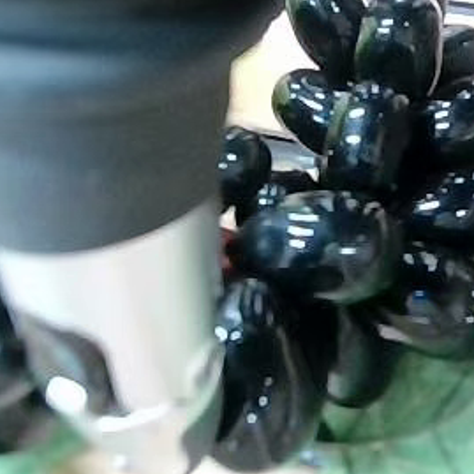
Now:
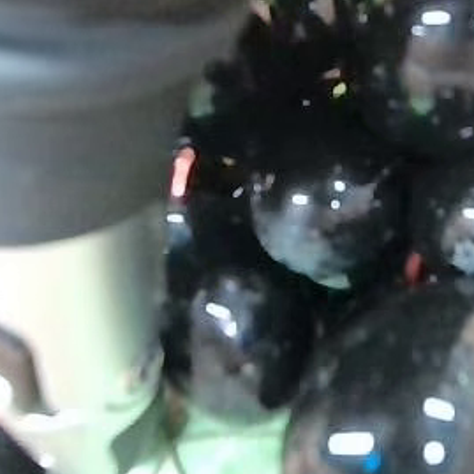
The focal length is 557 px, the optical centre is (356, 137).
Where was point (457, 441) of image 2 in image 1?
out of view
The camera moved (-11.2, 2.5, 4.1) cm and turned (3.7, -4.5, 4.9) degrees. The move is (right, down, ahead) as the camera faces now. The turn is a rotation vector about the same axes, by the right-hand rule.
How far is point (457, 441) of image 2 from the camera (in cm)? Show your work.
Match in image 1: out of view, so can't triangulate
Depth by eye: about 5.2 cm
